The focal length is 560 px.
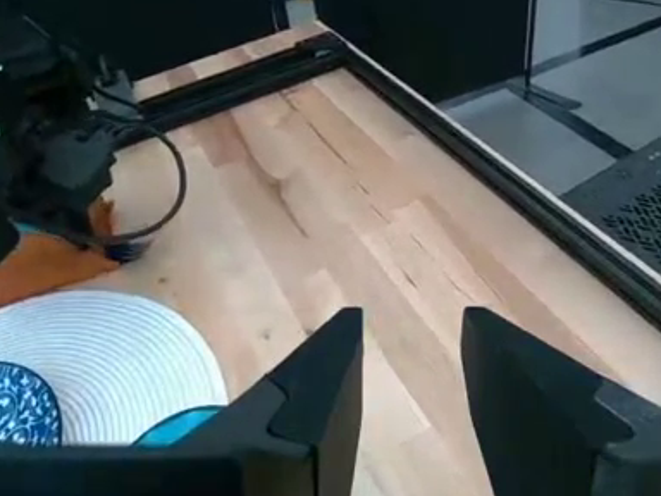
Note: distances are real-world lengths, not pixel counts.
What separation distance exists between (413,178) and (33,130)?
13.88 inches

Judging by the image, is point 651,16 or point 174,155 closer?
point 174,155

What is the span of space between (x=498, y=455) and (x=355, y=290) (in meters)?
0.40

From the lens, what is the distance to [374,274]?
495 millimetres

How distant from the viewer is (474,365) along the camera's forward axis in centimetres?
9.6

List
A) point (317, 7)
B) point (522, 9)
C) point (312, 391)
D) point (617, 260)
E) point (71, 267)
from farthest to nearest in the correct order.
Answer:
point (522, 9)
point (317, 7)
point (71, 267)
point (617, 260)
point (312, 391)

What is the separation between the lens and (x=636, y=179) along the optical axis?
2.389 feet

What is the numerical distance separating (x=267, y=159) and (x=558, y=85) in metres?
1.71

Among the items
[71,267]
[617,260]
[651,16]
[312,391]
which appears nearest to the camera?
[312,391]

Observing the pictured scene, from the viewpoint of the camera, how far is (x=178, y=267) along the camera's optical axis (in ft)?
1.79

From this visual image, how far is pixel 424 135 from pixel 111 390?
413mm

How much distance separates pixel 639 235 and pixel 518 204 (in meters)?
0.25

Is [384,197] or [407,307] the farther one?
[384,197]

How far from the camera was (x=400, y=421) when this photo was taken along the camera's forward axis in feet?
1.28

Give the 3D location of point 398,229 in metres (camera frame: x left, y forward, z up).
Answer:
(-0.065, 0.529, 0.018)

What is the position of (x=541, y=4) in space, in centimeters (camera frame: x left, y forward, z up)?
(-99.5, 253.7, 114.9)

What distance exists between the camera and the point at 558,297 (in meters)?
0.44

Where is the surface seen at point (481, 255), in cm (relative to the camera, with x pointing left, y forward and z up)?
(-13.3, 48.7, -0.7)

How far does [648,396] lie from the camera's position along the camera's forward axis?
1.213ft

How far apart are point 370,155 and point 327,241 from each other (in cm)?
13.9

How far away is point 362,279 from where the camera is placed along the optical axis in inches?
19.37

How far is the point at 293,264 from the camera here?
522mm

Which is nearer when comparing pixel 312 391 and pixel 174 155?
pixel 312 391
